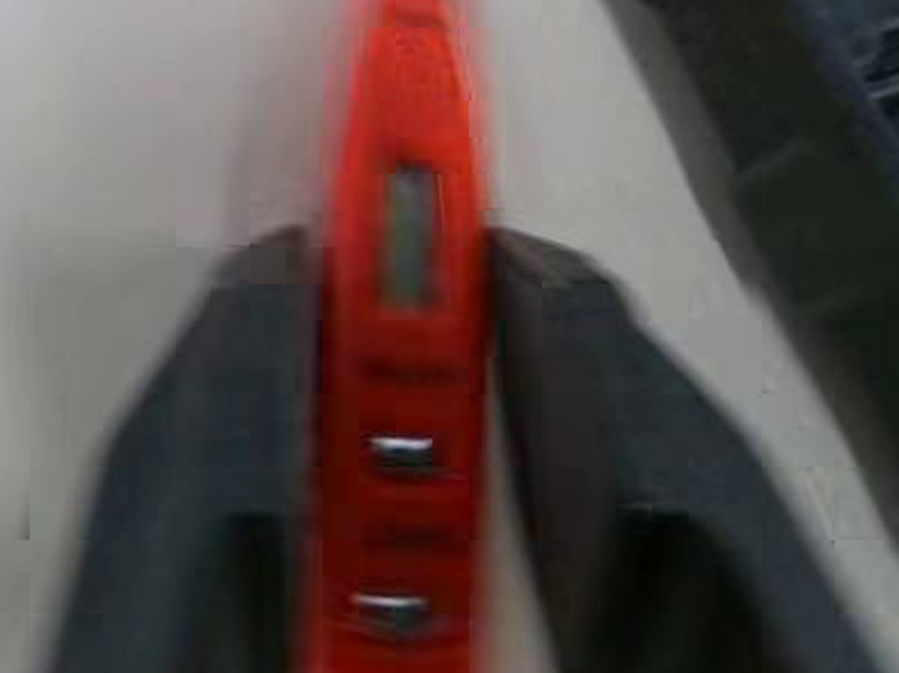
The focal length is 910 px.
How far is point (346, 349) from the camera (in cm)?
9.1
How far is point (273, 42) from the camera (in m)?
0.11
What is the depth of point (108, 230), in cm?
10.3
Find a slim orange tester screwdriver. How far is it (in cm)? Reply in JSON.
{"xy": [401, 328], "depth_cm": 9.1}
